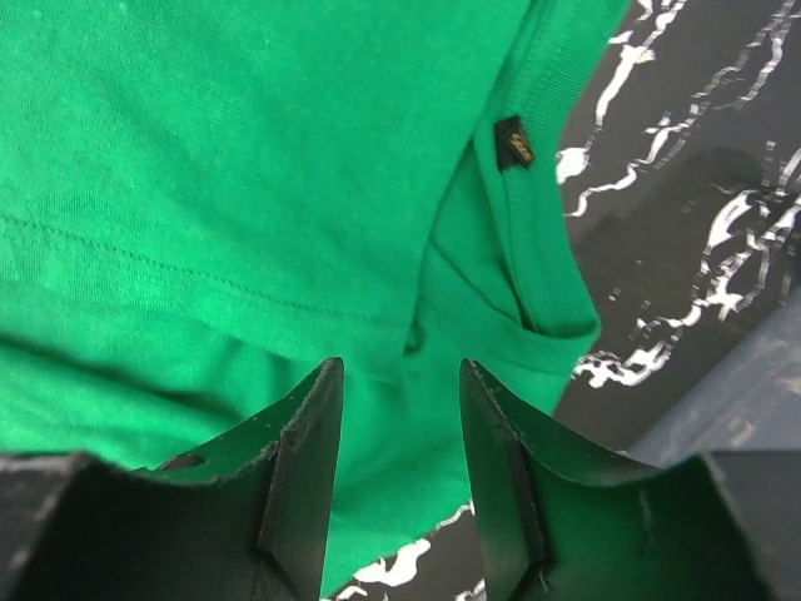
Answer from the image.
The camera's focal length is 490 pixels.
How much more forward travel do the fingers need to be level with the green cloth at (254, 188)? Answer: 0.04 metres
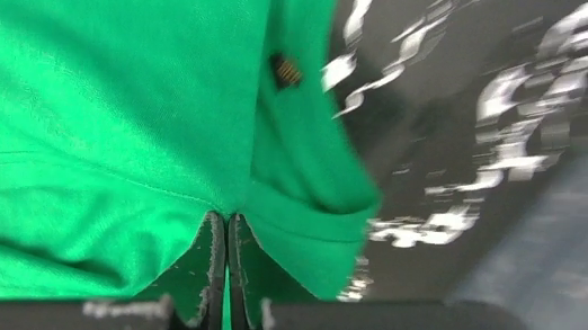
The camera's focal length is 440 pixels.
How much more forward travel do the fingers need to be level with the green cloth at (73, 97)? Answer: 0.08 metres
